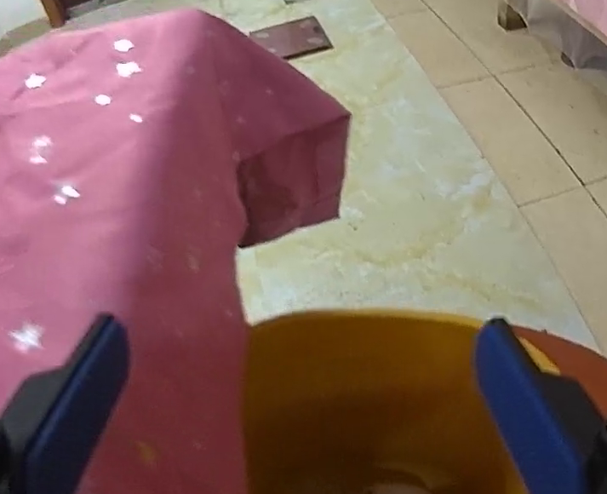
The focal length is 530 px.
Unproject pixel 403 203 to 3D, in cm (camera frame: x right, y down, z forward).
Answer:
(22.9, -9.9, 118.9)

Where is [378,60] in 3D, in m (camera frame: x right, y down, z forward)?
(0.240, -0.588, 1.582)

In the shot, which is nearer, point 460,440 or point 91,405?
point 91,405

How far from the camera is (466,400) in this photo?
30.9 centimetres

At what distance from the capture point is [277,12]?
1941mm

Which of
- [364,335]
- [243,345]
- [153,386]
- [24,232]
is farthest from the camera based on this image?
[364,335]

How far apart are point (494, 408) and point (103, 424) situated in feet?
0.266

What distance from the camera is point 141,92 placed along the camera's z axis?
9.93 inches

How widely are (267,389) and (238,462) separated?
0.339ft

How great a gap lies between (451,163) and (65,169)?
1132 millimetres

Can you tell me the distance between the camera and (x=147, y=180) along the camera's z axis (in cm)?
21.2

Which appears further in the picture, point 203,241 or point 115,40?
point 115,40

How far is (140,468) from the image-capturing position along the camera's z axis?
15.4 centimetres

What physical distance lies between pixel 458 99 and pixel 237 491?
1.374 metres

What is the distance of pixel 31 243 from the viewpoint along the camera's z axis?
7.66 inches

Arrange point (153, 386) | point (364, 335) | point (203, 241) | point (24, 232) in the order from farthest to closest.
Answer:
1. point (364, 335)
2. point (203, 241)
3. point (24, 232)
4. point (153, 386)

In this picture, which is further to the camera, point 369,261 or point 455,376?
point 369,261

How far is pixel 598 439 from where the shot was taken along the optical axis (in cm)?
7.3

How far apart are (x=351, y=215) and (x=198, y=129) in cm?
94.8

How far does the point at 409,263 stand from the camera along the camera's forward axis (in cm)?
108.4

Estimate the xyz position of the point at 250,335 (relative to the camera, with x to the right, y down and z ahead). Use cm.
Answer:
(-2.8, 4.8, 28.2)

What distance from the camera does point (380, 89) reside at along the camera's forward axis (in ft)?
4.881

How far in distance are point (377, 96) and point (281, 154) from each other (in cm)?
113.1
